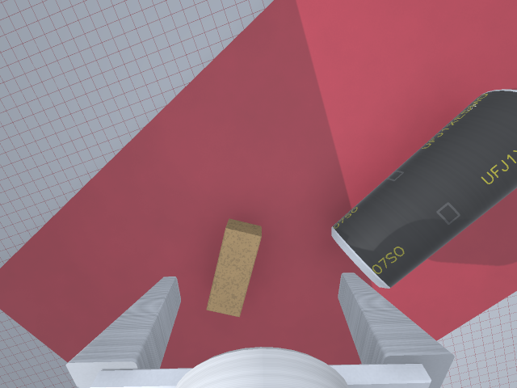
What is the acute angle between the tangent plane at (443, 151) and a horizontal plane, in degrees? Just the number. 66
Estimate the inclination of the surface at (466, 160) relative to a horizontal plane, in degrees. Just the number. 38
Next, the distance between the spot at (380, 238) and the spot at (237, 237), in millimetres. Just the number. 91
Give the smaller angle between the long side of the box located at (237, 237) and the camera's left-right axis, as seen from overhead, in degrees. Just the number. 76
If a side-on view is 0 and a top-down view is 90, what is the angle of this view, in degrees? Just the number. 77
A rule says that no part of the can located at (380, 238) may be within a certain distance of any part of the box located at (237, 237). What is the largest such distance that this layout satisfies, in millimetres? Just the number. 49
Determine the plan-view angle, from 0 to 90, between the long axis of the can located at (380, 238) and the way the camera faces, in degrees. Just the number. 44
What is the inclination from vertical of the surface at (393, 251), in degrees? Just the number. 79
